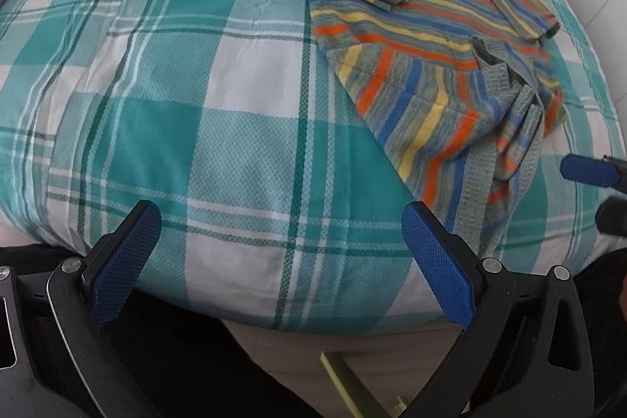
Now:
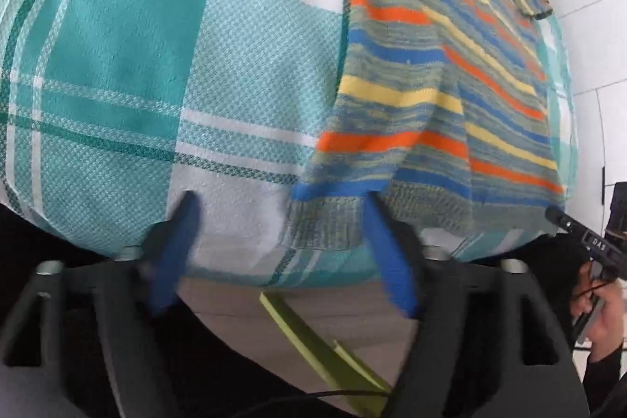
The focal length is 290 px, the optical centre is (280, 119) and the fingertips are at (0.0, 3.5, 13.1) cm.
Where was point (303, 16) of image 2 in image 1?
[266, 127]
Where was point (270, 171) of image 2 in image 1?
[249, 237]
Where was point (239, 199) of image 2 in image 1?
[231, 257]
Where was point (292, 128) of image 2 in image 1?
[262, 207]
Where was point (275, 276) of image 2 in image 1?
[277, 318]
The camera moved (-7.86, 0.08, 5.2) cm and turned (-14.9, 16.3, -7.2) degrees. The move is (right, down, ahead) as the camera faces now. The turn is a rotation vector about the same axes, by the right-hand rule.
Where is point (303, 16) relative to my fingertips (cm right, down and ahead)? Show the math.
In image 1: (266, 127)
Lens distortion: small
Without the rotation = (266, 127) rotated by (14.9, -16.3, 7.2) degrees = (182, 41)
Shift in x = 182 - 303 = -121 px
Pixels from centre = 182 - 280 = -98 px
Depth = (focal length * move right - pixels from centre * move ahead) / shift = (290 * (-7.86) - (-98) * 5.2) / (-121) = (-2279.4 - (-509.6)) / (-121) = -1769.8 / (-121) = 14.6 cm
Right of the camera ≈ 1.3 cm
Down from the camera ≈ -5.5 cm
Offset = (right, down, depth) - fingertips = (1.3, -5.5, 14.6) - (0.0, 3.5, 13.1) = (1.3, -9.0, 1.5) cm
Would closing now pinch that exact spot? no
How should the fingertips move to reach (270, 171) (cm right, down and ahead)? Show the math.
In image 1: (249, 237)
Lens distortion: small
Without the rotation = (249, 237) rotated by (14.9, -16.3, 7.2) degrees = (155, 151)
Shift in x = 155 - 270 = -115 px
Pixels from centre = 155 - 280 = -125 px
Depth = (focal length * move right - pixels from centre * move ahead) / shift = (290 * (-7.86) - (-125) * 5.2) / (-115) = (-2279.4 - (-650)) / (-115) = -1629.4 / (-115) = 14.2 cm
Right of the camera = (x - centre x) * depth / focal length = (270 - 280) * 14.2 / 290 = -0.5 cm
Down from the camera = (y - centre y) * depth / focal length = (171 - 119) * 14.2 / 290 = 2.5 cm
Offset = (right, down, depth) - fingertips = (-0.5, 2.5, 14.2) - (0.0, 3.5, 13.1) = (-0.5, -1.0, 1.1) cm
Would closing now pinch that exact spot? maybe
